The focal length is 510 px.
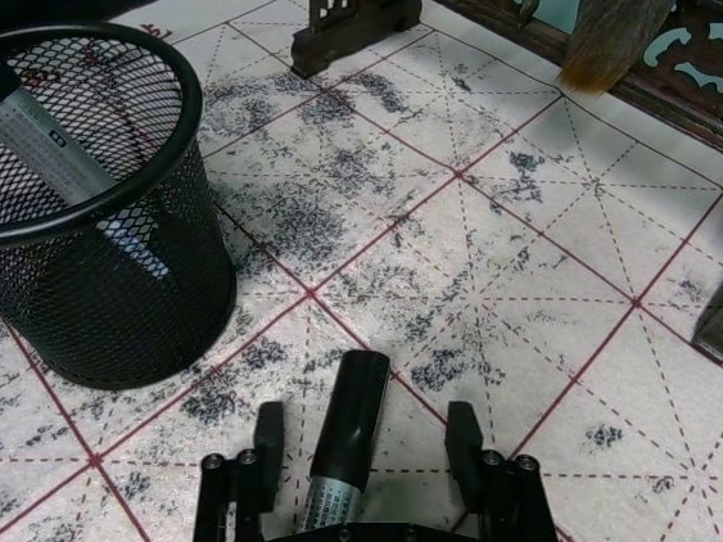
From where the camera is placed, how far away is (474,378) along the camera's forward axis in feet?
0.66

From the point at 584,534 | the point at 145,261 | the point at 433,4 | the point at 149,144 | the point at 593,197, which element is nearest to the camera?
the point at 145,261

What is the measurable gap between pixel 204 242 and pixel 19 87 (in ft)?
0.23

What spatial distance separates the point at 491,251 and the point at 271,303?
103 millimetres

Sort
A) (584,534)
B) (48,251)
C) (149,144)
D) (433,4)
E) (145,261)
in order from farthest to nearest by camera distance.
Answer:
(433,4) → (149,144) → (584,534) → (145,261) → (48,251)

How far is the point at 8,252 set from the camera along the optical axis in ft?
0.38

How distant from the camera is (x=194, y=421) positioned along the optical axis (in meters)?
0.18

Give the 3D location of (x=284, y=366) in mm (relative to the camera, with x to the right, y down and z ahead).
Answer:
(-31, 38, 199)

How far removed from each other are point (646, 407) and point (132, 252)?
0.630ft

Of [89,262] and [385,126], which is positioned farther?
[385,126]

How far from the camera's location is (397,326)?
21.2 cm

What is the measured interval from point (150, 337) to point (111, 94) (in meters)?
0.09

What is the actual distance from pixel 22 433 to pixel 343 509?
0.12 metres

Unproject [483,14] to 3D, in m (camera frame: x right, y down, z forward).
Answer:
(0.060, -0.126, 0.248)

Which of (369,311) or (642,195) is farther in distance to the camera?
(642,195)

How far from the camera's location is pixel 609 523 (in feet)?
0.57

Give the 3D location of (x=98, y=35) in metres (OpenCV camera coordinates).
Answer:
(-0.086, -0.077, 0.159)

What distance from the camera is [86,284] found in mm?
135

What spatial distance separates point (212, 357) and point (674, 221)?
22.8 centimetres

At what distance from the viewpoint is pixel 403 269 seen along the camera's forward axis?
22.8cm

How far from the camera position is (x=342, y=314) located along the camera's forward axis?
214mm

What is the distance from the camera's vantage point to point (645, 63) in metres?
0.21
